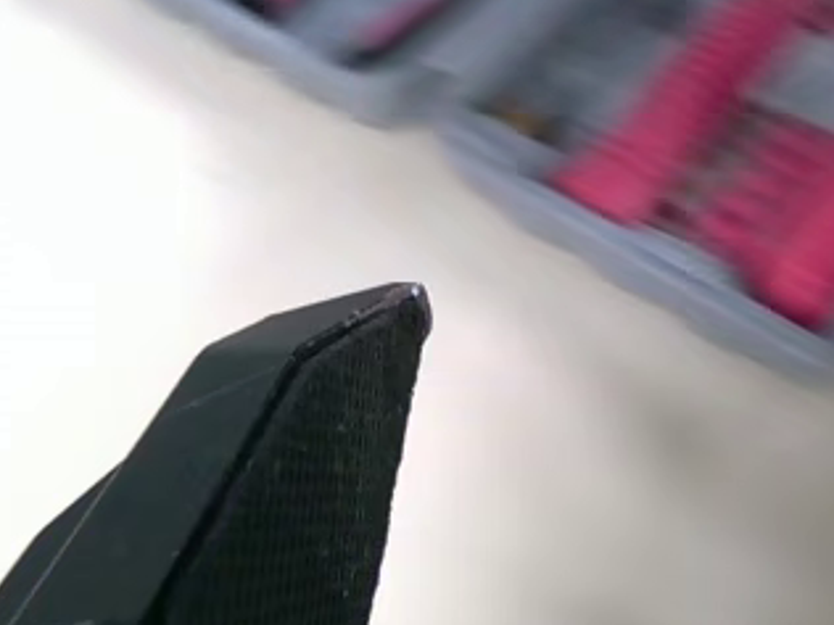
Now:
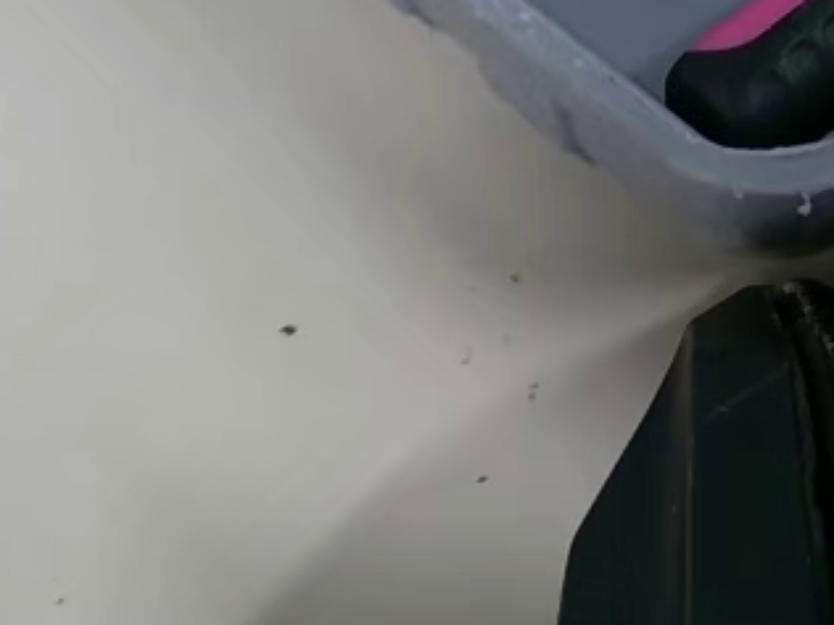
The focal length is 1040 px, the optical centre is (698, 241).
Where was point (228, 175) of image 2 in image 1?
[178, 124]
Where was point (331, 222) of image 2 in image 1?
[223, 136]
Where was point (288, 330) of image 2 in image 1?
[211, 175]
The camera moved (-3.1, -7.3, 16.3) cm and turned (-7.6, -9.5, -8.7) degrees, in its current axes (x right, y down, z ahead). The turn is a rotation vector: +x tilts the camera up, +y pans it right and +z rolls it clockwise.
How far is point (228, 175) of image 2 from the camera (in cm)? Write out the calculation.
In image 1: (178, 124)
Lens distortion: small
Without the rotation = (178, 124) rotated by (7.6, 9.5, 8.7) degrees = (400, -69)
Shift in y = -69 - 175 = -244 px
Pixels from centre = -69 - 241 = -310 px
Depth = (focal length · move down - pixels from centre · move ahead) / shift = (1040 · (-7.3) - (-310) · 16.3) / (-244) = (-7592 - (-5053)) / (-244) = -2539 / (-244) = 10.4 cm
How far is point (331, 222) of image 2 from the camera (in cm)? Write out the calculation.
In image 1: (223, 136)
Lens distortion: small
Without the rotation = (223, 136) rotated by (7.6, 9.5, 8.7) degrees = (439, -52)
Shift in y = -52 - 222 = -274 px
Pixels from centre = -52 - 241 = -293 px
Depth = (focal length · move down - pixels from centre · move ahead) / shift = (1040 · (-7.3) - (-293) · 16.3) / (-274) = (-7592 - (-4775.9)) / (-274) = -2816.1 / (-274) = 10.3 cm
